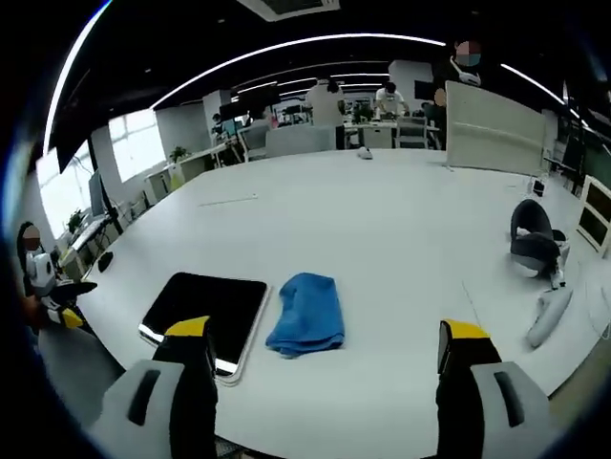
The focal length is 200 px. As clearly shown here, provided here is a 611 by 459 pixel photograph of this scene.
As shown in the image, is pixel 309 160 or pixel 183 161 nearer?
pixel 309 160

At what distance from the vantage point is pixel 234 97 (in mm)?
4503

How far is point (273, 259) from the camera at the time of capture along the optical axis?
346 millimetres

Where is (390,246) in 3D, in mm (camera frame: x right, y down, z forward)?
(131, 26, 337)

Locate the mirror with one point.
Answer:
[203,313]

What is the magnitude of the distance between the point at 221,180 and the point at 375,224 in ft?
2.759

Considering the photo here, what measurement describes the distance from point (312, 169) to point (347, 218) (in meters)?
0.434

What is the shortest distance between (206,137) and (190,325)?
6283 millimetres

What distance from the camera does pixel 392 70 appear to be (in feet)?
12.290

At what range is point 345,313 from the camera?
239mm

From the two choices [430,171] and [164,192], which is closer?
[430,171]

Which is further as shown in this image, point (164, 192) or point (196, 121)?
point (196, 121)

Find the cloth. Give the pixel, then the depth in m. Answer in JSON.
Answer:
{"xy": [307, 313], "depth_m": 0.221}

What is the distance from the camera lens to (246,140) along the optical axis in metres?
2.070

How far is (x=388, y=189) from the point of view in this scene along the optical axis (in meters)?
0.542

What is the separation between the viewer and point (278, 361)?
0.191m

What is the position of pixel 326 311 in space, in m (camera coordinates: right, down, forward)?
(0.012, 0.096, 0.230)

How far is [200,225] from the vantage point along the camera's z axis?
513 millimetres

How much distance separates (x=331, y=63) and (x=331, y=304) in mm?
6142
